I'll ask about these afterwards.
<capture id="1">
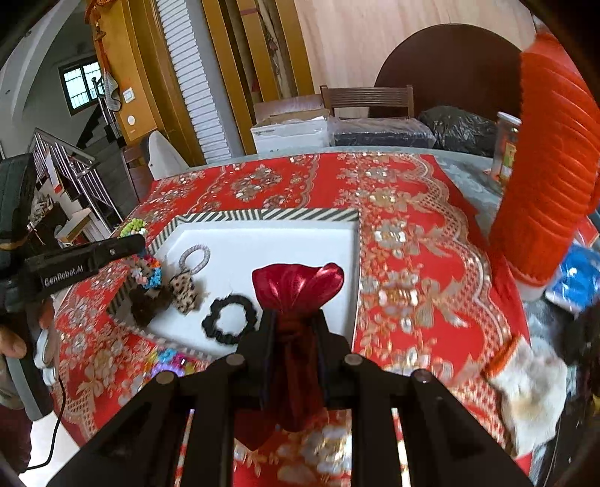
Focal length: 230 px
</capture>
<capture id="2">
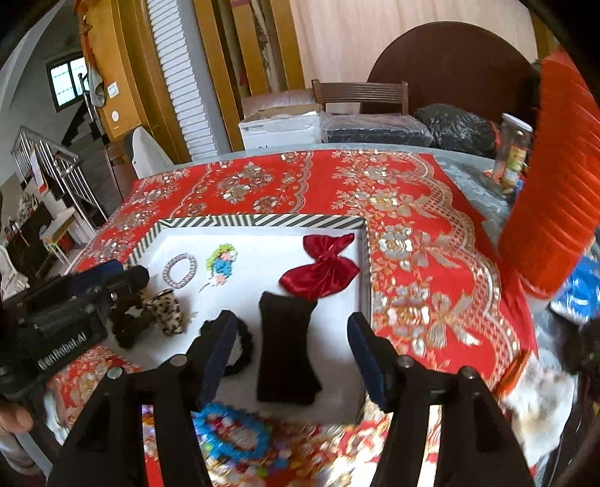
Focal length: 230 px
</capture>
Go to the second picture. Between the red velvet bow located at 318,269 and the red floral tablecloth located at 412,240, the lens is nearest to the red velvet bow.
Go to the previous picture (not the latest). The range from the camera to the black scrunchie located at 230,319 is 25.5 centimeters.
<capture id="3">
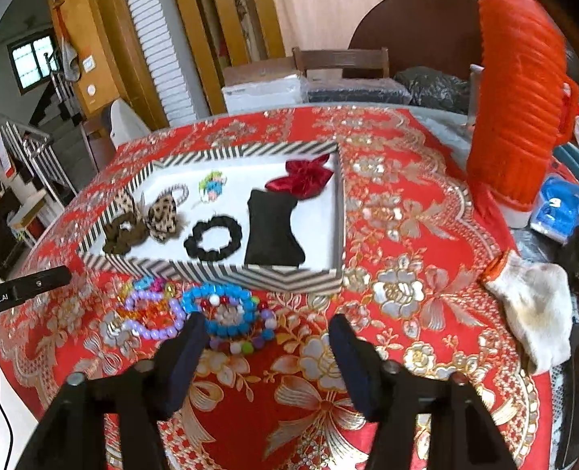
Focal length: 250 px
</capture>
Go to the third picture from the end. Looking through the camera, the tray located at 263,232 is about 35.6 centimeters away.
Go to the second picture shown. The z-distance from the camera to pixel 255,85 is 83.1 centimeters.
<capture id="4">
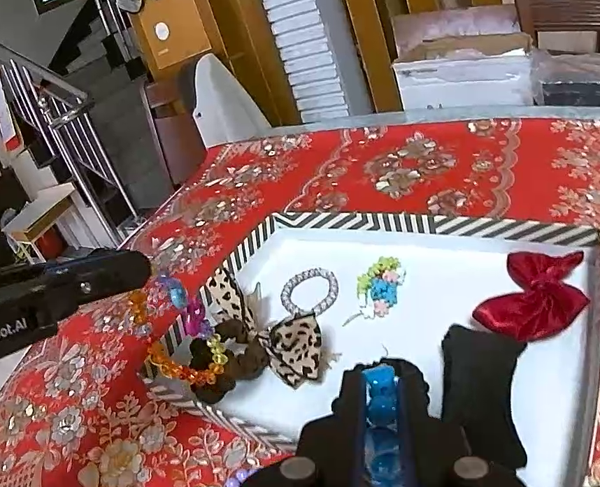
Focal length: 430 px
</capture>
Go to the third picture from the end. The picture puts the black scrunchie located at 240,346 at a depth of 20.9 centimeters.
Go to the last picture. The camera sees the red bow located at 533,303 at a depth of 25.8 centimeters.
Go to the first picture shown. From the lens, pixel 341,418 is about 15.8 centimeters away.
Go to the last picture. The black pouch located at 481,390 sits 20.9 centimeters from the camera.
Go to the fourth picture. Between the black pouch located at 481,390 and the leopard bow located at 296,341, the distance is 14.4 centimeters.
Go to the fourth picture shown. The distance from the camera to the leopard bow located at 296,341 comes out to 31.1 centimeters.
